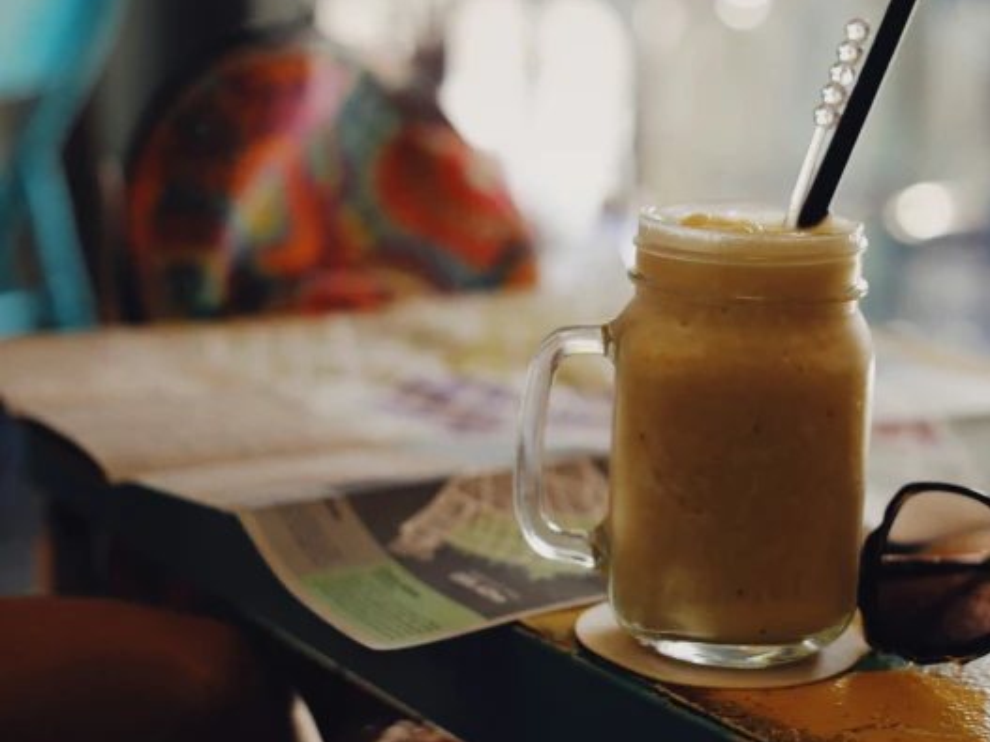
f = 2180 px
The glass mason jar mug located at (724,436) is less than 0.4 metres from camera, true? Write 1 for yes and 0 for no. 0
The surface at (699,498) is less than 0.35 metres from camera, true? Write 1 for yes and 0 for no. 0
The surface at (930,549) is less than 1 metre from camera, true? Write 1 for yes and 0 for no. 1
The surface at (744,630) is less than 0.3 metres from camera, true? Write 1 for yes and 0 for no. 0
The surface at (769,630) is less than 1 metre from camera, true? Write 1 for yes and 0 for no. 1
